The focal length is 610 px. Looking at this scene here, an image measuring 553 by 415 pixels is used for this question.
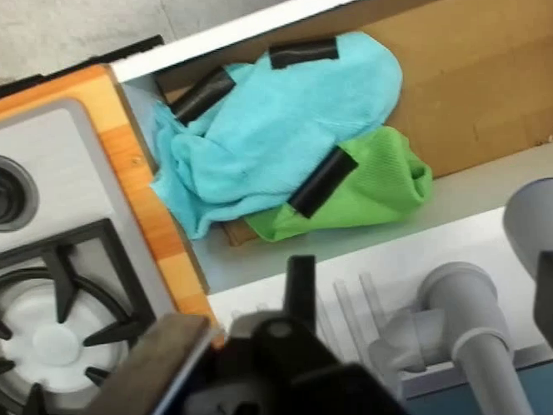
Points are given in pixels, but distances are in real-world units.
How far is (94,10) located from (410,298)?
73.7 centimetres

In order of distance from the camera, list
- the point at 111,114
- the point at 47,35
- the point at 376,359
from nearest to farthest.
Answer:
the point at 376,359
the point at 111,114
the point at 47,35

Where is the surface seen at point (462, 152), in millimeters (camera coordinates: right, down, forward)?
(146, -43, 468)

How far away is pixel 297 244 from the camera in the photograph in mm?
440

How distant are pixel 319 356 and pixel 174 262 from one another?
321 mm

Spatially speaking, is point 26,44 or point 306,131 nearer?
point 306,131

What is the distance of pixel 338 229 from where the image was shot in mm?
436

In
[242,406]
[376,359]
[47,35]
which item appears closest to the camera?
[242,406]

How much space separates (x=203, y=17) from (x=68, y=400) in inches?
25.49

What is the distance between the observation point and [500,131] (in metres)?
0.46

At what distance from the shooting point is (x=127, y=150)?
39.8 cm

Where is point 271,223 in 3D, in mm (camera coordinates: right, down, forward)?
(-3, 11, 427)

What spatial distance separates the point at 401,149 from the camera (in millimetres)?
385

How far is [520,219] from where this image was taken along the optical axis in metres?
0.26

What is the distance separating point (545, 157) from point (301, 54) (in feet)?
0.63

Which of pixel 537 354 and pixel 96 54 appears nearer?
pixel 537 354

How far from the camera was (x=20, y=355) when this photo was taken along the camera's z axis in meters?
0.42

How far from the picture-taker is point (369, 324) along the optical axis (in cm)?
41.9

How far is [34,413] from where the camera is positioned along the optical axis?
42.5 cm

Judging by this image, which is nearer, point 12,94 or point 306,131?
point 306,131

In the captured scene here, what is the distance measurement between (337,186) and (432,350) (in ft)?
0.40

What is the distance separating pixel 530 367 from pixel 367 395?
305 millimetres

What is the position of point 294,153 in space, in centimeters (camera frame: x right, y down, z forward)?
(1.2, -3.5, 40.0)
